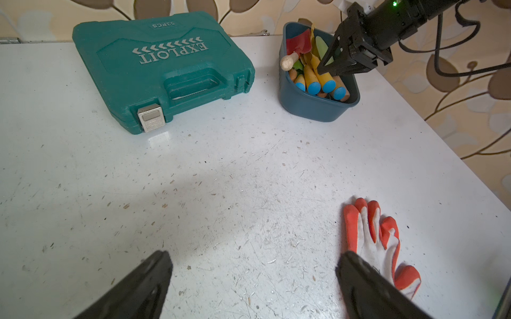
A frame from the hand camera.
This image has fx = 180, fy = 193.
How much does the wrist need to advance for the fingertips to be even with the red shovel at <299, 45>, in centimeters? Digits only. 40.6
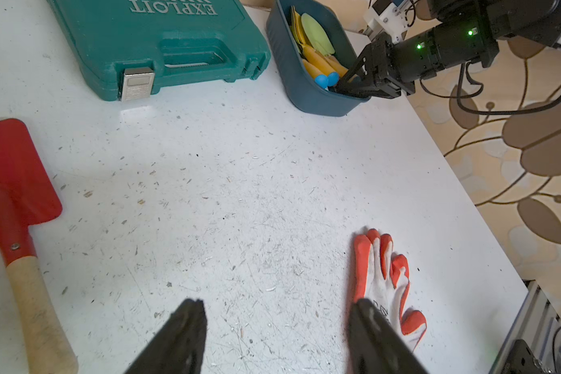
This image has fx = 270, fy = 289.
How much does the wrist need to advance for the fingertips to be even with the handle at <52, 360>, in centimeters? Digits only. 3.2
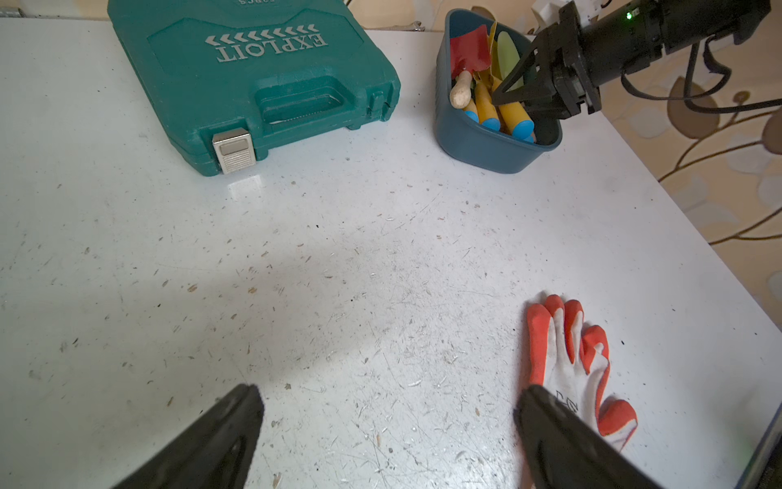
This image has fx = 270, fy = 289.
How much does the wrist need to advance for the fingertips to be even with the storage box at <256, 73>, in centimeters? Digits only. 24.4
